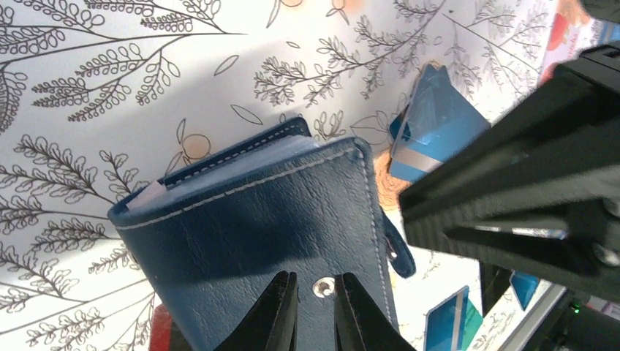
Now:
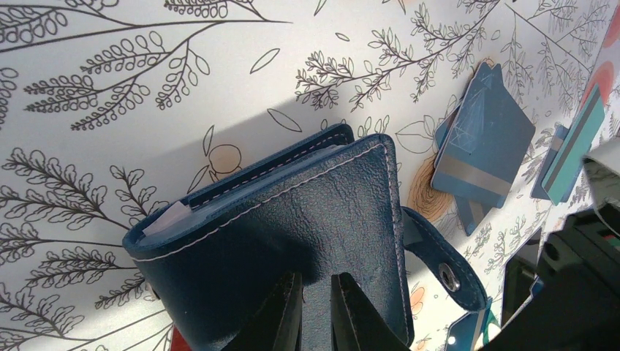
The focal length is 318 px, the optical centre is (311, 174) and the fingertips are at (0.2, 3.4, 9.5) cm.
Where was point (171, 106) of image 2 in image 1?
[149, 102]
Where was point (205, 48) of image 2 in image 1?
[175, 56]
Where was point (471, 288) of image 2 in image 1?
[405, 259]
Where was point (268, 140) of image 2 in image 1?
[233, 131]
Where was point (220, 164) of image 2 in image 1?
[192, 151]
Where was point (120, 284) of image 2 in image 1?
[109, 252]
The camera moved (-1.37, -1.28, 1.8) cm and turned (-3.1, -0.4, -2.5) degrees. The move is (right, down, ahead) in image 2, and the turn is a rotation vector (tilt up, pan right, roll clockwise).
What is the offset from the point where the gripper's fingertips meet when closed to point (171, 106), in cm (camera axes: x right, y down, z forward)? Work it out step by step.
In image 1: (149, 102)
Lens distortion: small
Without the rotation = (149, 102) rotated by (3.1, 0.4, 2.5) degrees = (153, 77)
Shift in y = 77 - 106 = -29 px
Pixels from centre = 77 - 174 = -97 px
Depth = (focal length * move down - pixels from centre * move ahead) / shift = (318 * (-1.28) - (-97) * 1.8) / (-29) = (-407.04 - (-174.6)) / (-29) = -232.44 / (-29) = 8.0 cm
Right of the camera = (x - centre x) * depth / focal length = (171 - 311) * 8.0 / 318 = -3.5 cm
Down from the camera = (y - centre y) * depth / focal length = (106 - 174) * 8.0 / 318 = -1.7 cm
Offset = (right, down, depth) - fingertips = (-3.5, -1.7, 8.0) - (0.2, 3.4, 9.5) = (-3.7, -5.1, -1.5) cm
Between the fingers? no
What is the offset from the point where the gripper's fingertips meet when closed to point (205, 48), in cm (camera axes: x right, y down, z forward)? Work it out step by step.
In image 1: (175, 56)
Lens distortion: small
Without the rotation = (175, 56) rotated by (3.1, 0.4, 2.5) degrees = (180, 30)
Shift in x = 180 - 205 = -25 px
Pixels from centre = 180 - 311 = -131 px
Depth = (focal length * move right - pixels from centre * move ahead) / shift = (318 * (-1.37) - (-131) * 1.8) / (-25) = (-435.66 - (-235.8)) / (-25) = -199.86 / (-25) = 8.0 cm
Right of the camera = (x - centre x) * depth / focal length = (205 - 311) * 8.0 / 318 = -2.7 cm
Down from the camera = (y - centre y) * depth / focal length = (48 - 174) * 8.0 / 318 = -3.2 cm
Offset = (right, down, depth) - fingertips = (-2.7, -3.2, 8.0) - (0.2, 3.4, 9.5) = (-2.9, -6.6, -1.5) cm
Between the fingers? no
